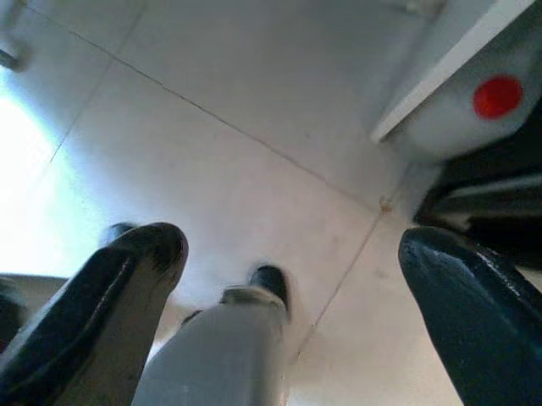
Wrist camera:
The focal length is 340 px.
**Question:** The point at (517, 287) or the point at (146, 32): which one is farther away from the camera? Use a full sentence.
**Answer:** Of the two, the point at (517, 287) and the point at (146, 32), the farther is the point at (146, 32).

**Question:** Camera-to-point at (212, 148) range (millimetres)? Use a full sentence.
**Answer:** The point at (212, 148) lies at roughly 624 millimetres from the camera.

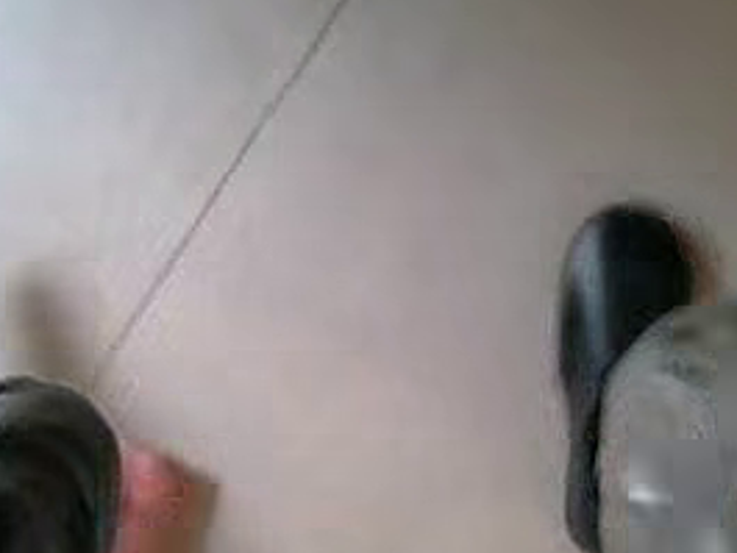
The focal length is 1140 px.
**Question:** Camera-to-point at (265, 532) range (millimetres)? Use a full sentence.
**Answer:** The point at (265, 532) lies at roughly 669 millimetres from the camera.

